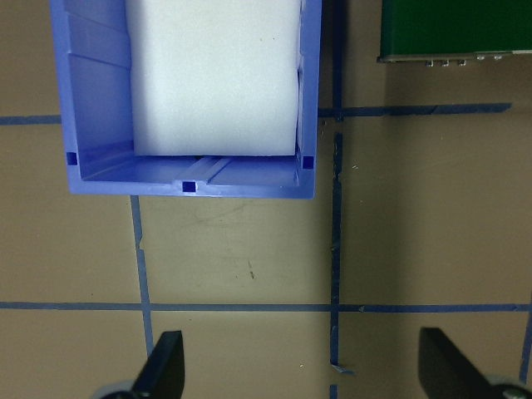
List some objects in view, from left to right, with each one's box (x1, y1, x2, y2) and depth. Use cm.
1. blue plastic bin: [51, 0, 322, 199], 32.2 cm
2. white foam sheet: [126, 0, 301, 155], 39.2 cm
3. green electronic device: [378, 0, 532, 65], 33.5 cm

